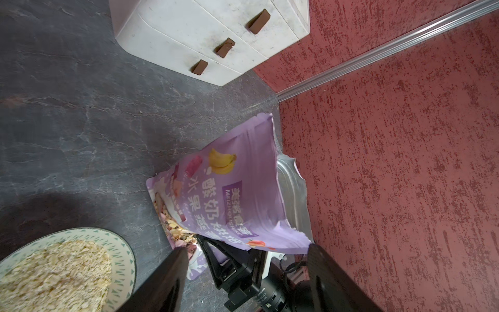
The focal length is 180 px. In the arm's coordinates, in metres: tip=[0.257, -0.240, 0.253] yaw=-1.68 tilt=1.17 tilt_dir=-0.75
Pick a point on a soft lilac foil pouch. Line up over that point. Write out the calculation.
Soft lilac foil pouch: pixel (219, 191)
Spot straight below the gripper: (112, 240)
Error right in the picture ≈ 0.027 m
Error up in the picture ≈ 0.041 m
Picture right, in the arm's axes = (cos(yaw), sin(yaw)) = (cos(-1.68), sin(-1.68)) = (-0.109, -0.994)
Picture up, in the arm's axes = (-sin(yaw), cos(yaw)) = (0.994, -0.109)
Move = error right × picture right + error up × picture up = 0.027 × (-0.109, -0.994) + 0.041 × (0.994, -0.109) = (0.038, -0.031) m
Goal = tip + move = (0.257, -0.240) + (0.038, -0.031) = (0.295, -0.271) m
Length of the move = √(0.038² + (-0.031)²) = 0.049 m
Lined up before the move (within 0.02 m)? 0.049 ≥ 0.02, so no
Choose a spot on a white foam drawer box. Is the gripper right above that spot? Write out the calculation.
White foam drawer box: pixel (208, 39)
Spot straight below the gripper: (112, 240)
Error right in the picture ≈ 0.056 m
Error up in the picture ≈ 0.303 m
Picture right, in the arm's axes = (cos(yaw), sin(yaw)) = (cos(-1.68), sin(-1.68)) = (-0.109, -0.994)
Picture up, in the arm's axes = (-sin(yaw), cos(yaw)) = (0.994, -0.109)
Move = error right × picture right + error up × picture up = 0.056 × (-0.109, -0.994) + 0.303 × (0.994, -0.109) = (0.295, -0.089) m
Goal = tip + move = (0.257, -0.240) + (0.295, -0.089) = (0.552, -0.329) m
Length of the move = √(0.295² + (-0.089)²) = 0.308 m
Lined up (within 0.02 m)? 0.308 ≥ 0.02, so no
